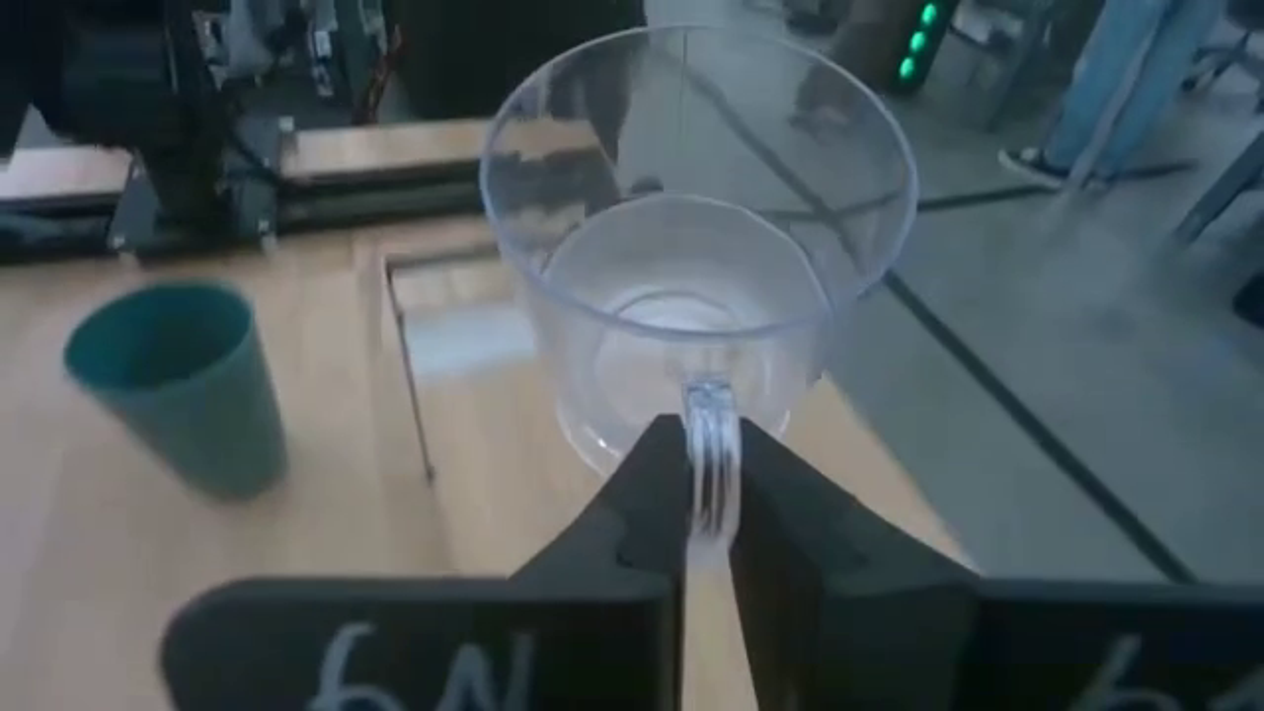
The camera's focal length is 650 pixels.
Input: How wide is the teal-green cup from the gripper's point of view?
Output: 8.5 cm
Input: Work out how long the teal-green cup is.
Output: 12.6 cm
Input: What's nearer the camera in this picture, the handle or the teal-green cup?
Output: the handle
